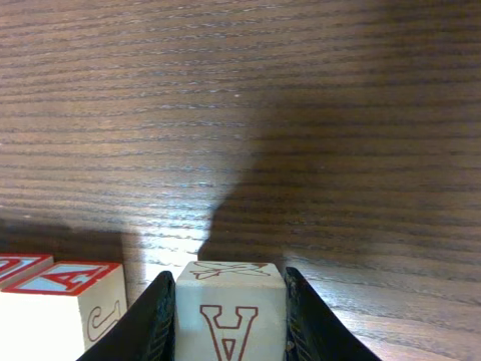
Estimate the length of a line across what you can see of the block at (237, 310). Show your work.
Physical span ≈ 2.7 cm
Endpoints: (175, 310), (286, 310)
Span in the image = 286 − 175 = 111 px
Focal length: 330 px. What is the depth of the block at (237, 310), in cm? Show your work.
Depth = focal length × physical span / span in the image = 330 × 2.7 / 111 = 8.0 cm
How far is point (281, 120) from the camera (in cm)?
10.9
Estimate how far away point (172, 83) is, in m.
0.116
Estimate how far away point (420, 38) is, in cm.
9.8
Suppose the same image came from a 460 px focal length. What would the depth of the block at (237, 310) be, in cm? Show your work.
Depth = focal length × physical span / span in the image = 460 × 2.7 / 111 = 11.2 cm
